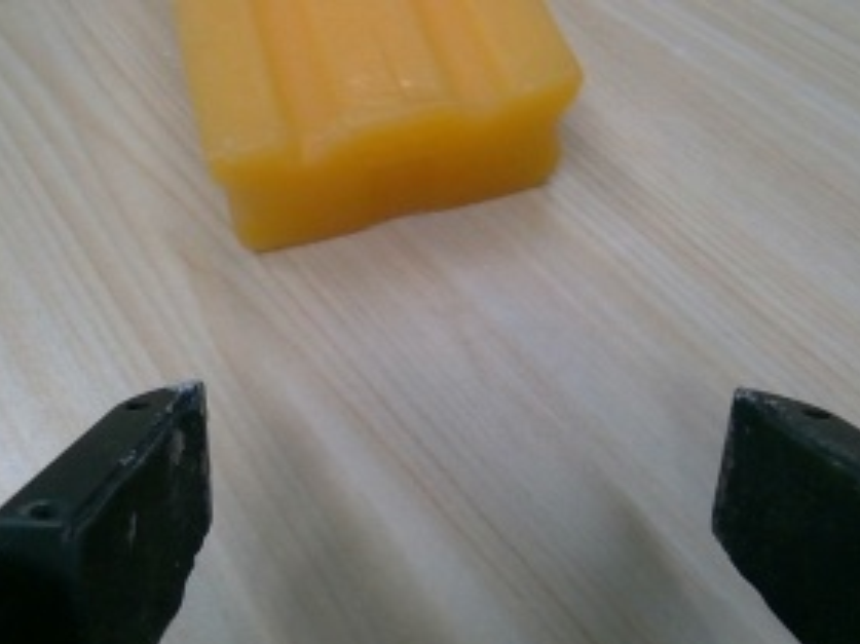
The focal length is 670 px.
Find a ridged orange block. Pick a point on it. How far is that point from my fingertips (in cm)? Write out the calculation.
Where the fingertips would meet: at (449, 408), depth ≈ 11.2 cm
Ridged orange block: at (380, 103), depth ≈ 12.3 cm
Forward = object depth - fingertip depth = 12.3 - 11.2 = 1.1 cm
Right of the fingertips ≈ -1.2 cm
Down from the fingertips ≈ -5.6 cm
Distance = √(forward² + right² + down²) = √(1.1² + (-1.2)² + (-5.6)²) = 5.8 cm
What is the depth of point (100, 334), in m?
0.140
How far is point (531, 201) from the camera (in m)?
0.150
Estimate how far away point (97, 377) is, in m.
0.136
